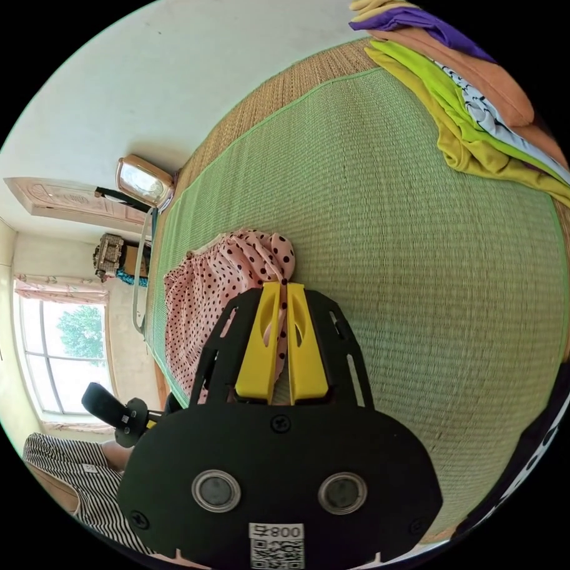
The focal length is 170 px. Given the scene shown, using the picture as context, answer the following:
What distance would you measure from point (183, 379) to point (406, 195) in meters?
0.523

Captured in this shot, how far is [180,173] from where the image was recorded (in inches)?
28.56

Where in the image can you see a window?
[60,347]

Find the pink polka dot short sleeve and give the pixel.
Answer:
[223,284]

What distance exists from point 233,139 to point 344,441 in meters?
0.569

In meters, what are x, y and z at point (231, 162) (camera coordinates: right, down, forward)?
(-0.124, -0.290, 0.344)

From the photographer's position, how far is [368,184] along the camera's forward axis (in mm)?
147

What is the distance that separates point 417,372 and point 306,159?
26.7cm

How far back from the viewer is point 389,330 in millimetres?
126

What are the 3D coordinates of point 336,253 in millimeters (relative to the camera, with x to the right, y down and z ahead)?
(50, -31, 164)

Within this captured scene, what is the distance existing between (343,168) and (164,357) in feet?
2.609

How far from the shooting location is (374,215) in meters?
0.141

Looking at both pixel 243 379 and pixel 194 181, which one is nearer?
pixel 243 379

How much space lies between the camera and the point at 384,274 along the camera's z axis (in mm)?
134

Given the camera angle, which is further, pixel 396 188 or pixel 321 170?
pixel 321 170

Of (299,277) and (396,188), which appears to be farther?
(299,277)

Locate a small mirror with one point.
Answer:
(143, 181)

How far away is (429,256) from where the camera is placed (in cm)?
11.0

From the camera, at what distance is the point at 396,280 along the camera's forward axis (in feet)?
0.416

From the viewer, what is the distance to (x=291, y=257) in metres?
0.185
